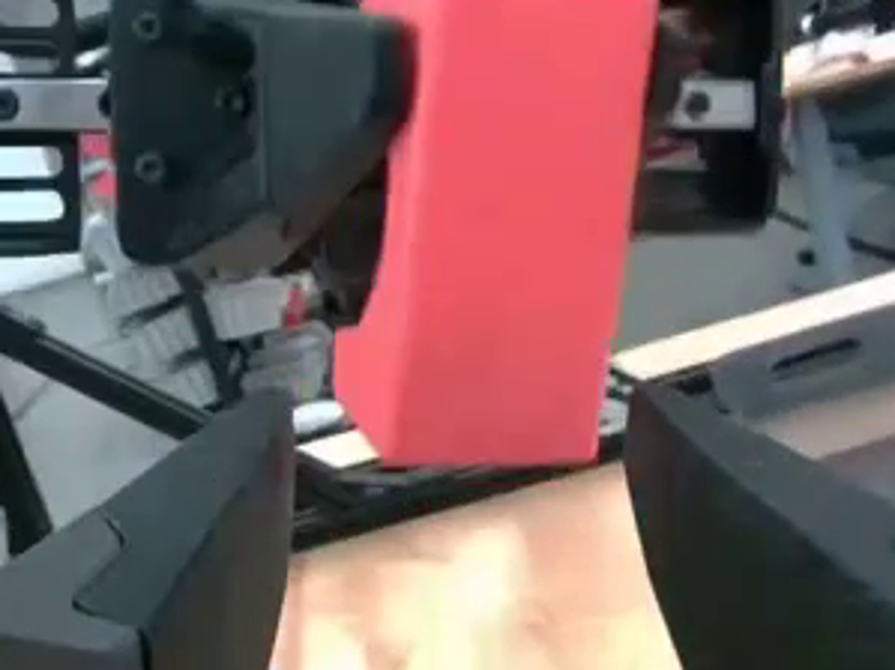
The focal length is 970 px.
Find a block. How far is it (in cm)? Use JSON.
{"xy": [495, 255], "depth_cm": 11.5}
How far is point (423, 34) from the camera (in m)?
0.110
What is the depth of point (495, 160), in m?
0.113
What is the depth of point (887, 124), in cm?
285.3
